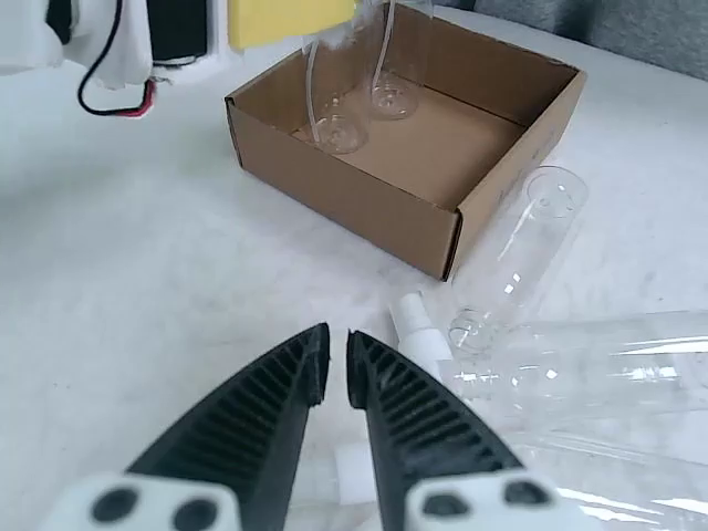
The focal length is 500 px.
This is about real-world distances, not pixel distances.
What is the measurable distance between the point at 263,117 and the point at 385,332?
0.507ft

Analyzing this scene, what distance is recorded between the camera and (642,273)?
27.3 cm

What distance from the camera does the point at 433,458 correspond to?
0.086 metres

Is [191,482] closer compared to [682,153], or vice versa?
[191,482]

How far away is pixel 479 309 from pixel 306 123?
17.9 cm

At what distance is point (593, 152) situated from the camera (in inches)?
13.23

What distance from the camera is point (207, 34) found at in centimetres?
17.8

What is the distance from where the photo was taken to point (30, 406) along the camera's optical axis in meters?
0.223

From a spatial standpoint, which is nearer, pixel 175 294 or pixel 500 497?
pixel 500 497

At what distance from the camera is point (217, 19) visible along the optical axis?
177 millimetres

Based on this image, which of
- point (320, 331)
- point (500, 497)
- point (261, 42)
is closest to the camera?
point (500, 497)

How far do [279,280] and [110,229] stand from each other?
108 mm

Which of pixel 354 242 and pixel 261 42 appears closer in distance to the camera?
pixel 261 42

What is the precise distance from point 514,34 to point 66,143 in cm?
35.7

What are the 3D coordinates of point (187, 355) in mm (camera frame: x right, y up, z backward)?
(-85, -43, -240)

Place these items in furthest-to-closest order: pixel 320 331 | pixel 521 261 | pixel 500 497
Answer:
pixel 521 261 → pixel 320 331 → pixel 500 497

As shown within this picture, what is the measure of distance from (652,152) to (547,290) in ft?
0.490

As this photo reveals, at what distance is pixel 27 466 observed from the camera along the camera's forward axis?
0.679 ft

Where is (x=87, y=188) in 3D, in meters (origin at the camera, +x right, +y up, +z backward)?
(-0.172, 0.048, -0.311)

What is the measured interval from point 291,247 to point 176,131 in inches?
5.40

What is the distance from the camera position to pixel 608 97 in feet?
1.225

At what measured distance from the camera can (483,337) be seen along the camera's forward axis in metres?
0.246

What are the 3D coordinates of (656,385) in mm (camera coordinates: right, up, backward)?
(135, -55, -232)
